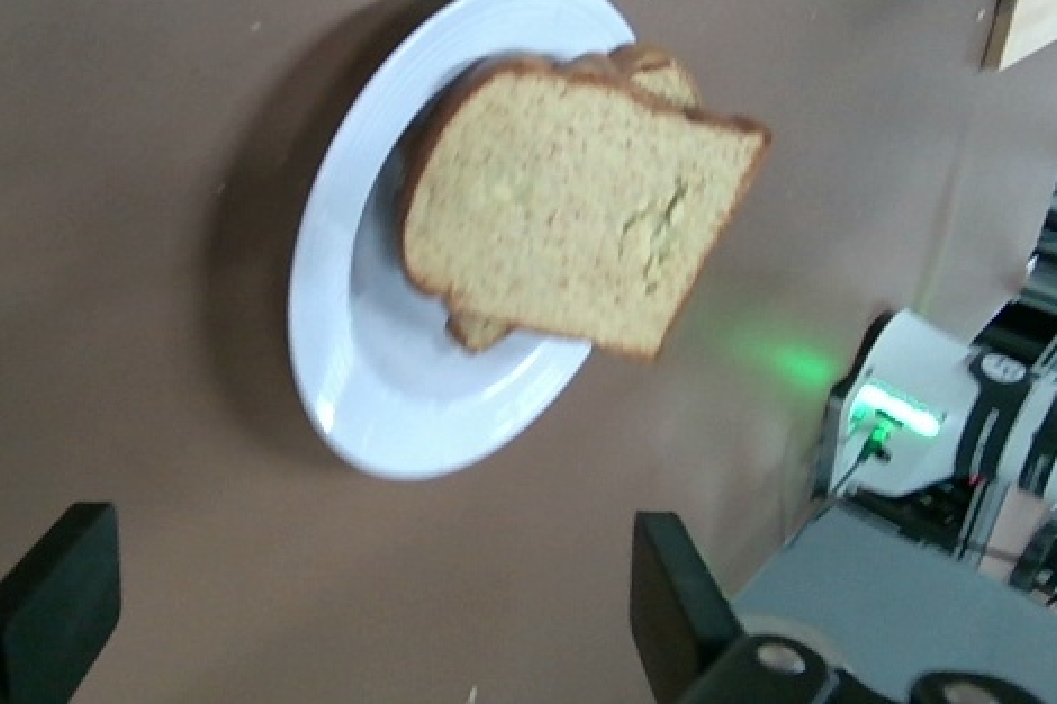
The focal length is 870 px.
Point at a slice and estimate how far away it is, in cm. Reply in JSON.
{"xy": [572, 199], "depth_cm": 34.6}
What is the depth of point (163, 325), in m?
0.31
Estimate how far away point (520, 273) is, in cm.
35.4
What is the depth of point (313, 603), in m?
0.41
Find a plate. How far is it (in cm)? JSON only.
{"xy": [396, 399], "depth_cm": 37.4}
